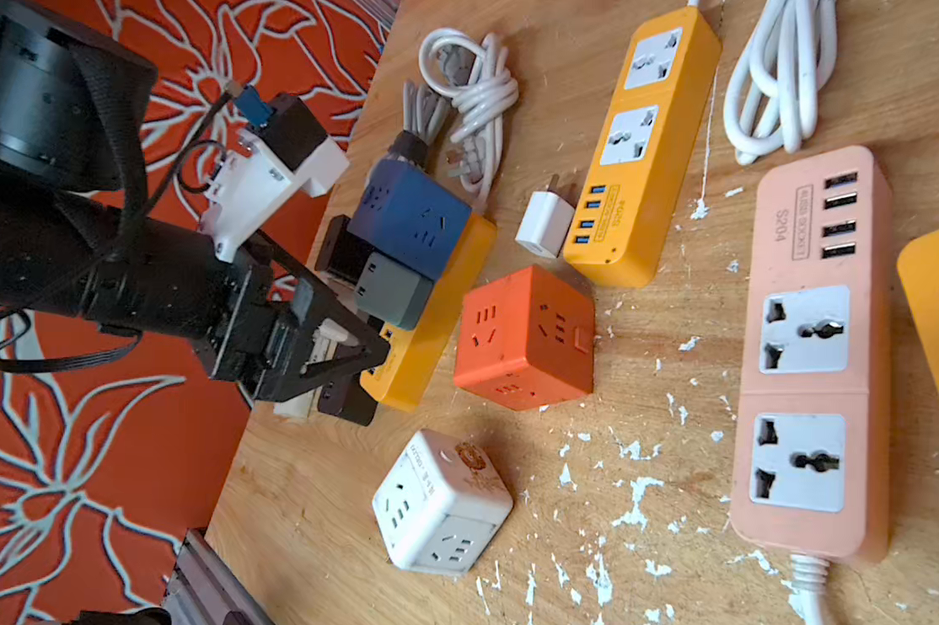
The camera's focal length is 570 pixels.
the white charger near (441, 504) span across:
71 mm.
camera range to the white charger near (441, 504):
312 mm.
